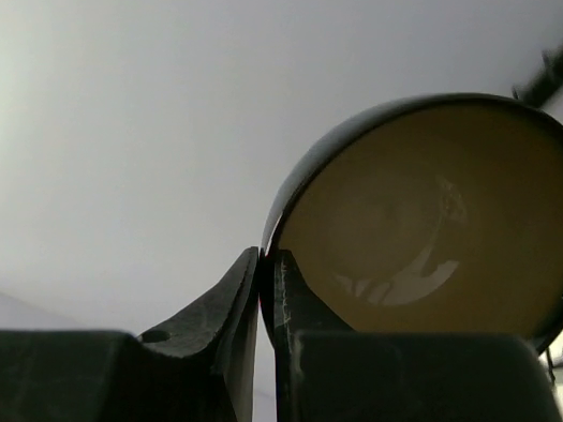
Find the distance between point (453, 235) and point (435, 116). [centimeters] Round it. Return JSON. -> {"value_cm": 5}
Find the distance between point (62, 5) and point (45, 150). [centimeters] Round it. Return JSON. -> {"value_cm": 17}
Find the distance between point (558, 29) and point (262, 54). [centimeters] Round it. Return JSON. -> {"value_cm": 16}
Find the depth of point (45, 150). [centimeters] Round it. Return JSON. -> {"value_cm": 40}
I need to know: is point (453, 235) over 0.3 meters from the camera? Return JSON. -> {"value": false}
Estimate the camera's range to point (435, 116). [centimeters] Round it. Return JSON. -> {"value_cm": 14}
